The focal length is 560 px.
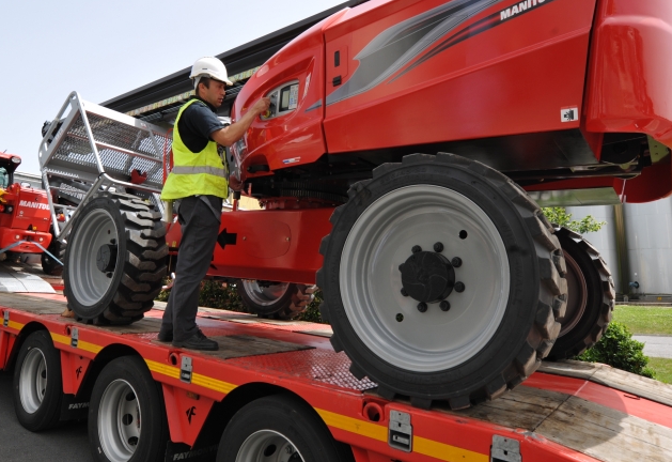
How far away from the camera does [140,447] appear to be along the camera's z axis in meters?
3.64

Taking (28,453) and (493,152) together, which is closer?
(493,152)

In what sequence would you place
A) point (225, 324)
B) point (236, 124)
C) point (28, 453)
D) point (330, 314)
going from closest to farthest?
point (330, 314) → point (236, 124) → point (28, 453) → point (225, 324)

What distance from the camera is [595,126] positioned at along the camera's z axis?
2405 mm

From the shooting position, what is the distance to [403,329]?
8.99 ft

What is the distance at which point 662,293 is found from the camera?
110 ft

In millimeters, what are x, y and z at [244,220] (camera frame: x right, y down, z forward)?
(-721, -81, 4373)

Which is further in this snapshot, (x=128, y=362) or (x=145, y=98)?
(x=145, y=98)

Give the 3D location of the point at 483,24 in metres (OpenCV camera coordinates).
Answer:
(0.70, -0.99, 2.70)

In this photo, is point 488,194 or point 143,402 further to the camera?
point 143,402

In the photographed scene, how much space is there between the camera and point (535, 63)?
253cm

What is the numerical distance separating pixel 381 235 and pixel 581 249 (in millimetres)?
2153

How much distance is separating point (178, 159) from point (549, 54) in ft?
8.13

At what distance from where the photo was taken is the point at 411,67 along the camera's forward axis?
2921mm

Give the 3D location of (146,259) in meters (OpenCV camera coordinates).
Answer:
(-1.46, 0.22, 4.28)

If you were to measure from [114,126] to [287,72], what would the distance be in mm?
3029

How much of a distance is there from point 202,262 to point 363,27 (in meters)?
1.86

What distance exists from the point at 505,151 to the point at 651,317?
22402mm

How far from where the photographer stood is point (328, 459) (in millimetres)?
2647

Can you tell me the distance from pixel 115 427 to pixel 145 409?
562 millimetres

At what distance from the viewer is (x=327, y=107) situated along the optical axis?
332 cm

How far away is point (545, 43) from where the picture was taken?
2.51 meters

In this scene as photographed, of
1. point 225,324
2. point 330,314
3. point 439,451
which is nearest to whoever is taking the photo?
point 439,451
